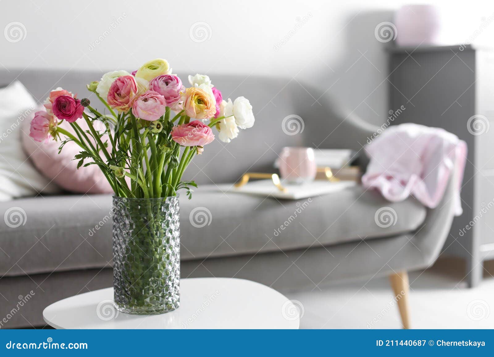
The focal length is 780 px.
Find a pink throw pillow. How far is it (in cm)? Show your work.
Pixel: (64, 162)
Opposite edges: (22, 130), (108, 193)
Size in the image = sqrt((108 - 22)^2 + (193 - 130)^2) = 107 px
Real size: about 27.9 cm
Distance = focal length * real size / size in the image = 780 * 27.9 / 107 = 203.4 cm
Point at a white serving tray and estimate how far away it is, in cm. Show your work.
Pixel: (290, 190)
Opposite edges: (219, 189), (356, 184)
Size in the image = sqrt((356 - 219)^2 + (189 - 184)^2) = 137 px
Real size: about 37.9 cm
Distance = focal length * real size / size in the image = 780 * 37.9 / 137 = 215.8 cm
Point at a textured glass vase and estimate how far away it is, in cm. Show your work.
Pixel: (145, 255)
Opposite edges: (144, 198), (148, 314)
Size in the image = sqrt((148 - 144)^2 + (314 - 198)^2) = 116 px
Real size: about 20.3 cm
Distance = focal length * real size / size in the image = 780 * 20.3 / 116 = 136.5 cm
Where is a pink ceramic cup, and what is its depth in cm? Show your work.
Pixel: (297, 165)
Opposite edges: (281, 151), (314, 178)
Size in the image = sqrt((314 - 281)^2 + (178 - 151)^2) = 43 px
Real size: about 12.6 cm
Distance = focal length * real size / size in the image = 780 * 12.6 / 43 = 228.6 cm
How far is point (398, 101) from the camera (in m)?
3.026
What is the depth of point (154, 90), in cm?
131.0
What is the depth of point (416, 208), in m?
2.149
